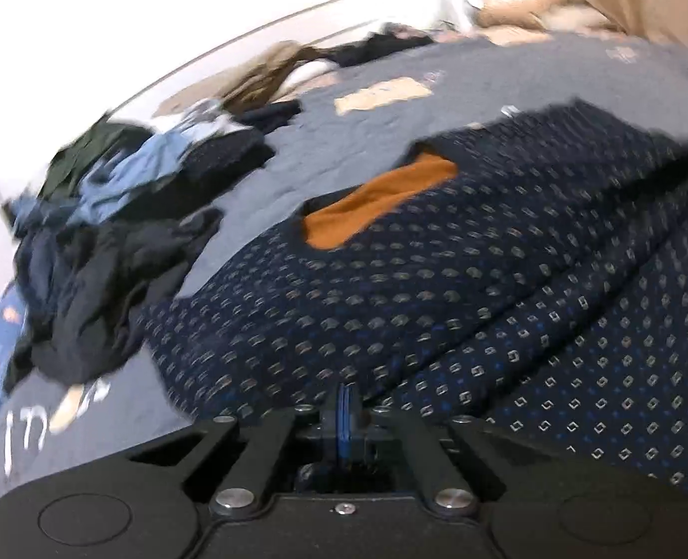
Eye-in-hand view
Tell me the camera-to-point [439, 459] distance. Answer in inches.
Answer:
2.9
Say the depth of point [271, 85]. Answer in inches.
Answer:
46.0
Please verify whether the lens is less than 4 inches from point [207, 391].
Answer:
no
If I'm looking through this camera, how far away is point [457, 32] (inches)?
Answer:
50.5
